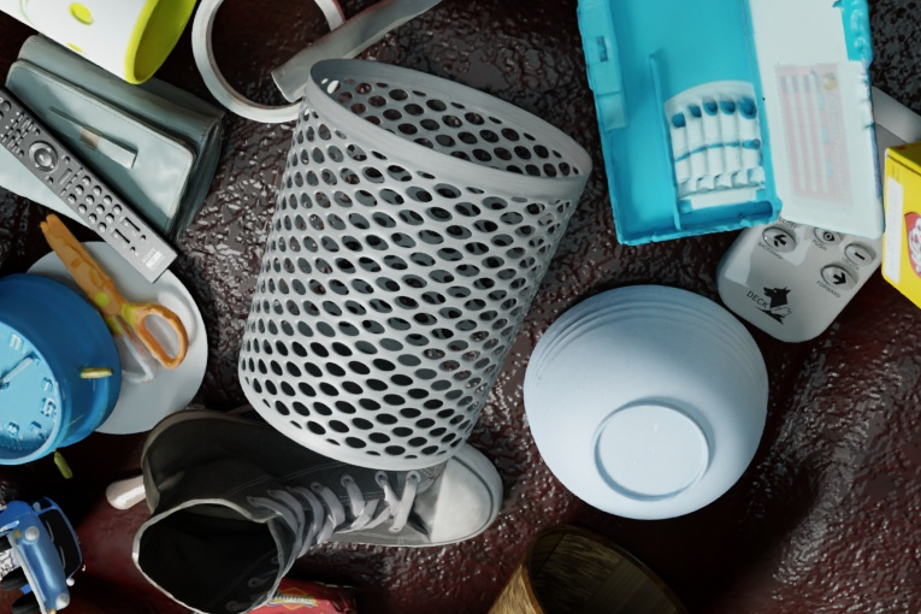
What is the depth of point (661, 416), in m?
0.625
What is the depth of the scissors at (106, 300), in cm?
70.6
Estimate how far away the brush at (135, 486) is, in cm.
74.9
